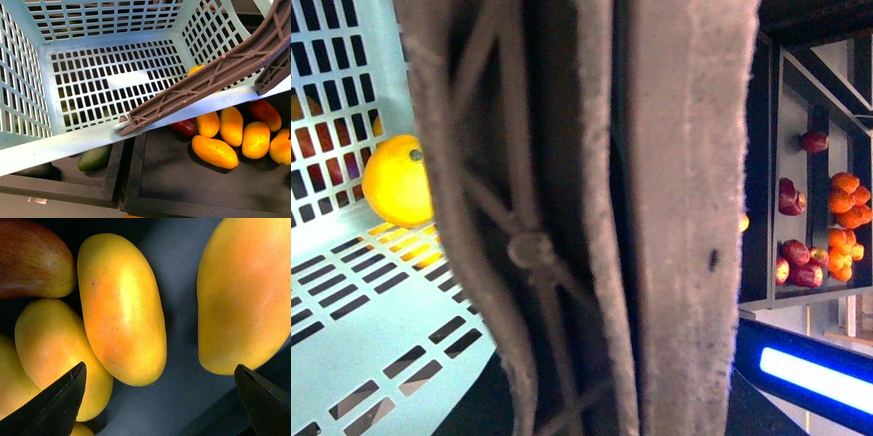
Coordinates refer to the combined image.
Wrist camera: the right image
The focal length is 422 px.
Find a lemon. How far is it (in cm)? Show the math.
Position in the image: (397, 182)
Edge pixels: (385, 141), (404, 226)
Apparent size = sqrt((404 - 385)**2 + (226 - 141)**2) = 87 px
True size ~ 6.2 cm
Depth = focal length * true size / apparent size = 422 * 6.2 / 87 = 30.1 cm
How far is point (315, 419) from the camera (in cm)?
19.3
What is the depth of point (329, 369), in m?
0.218
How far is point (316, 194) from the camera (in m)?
0.295
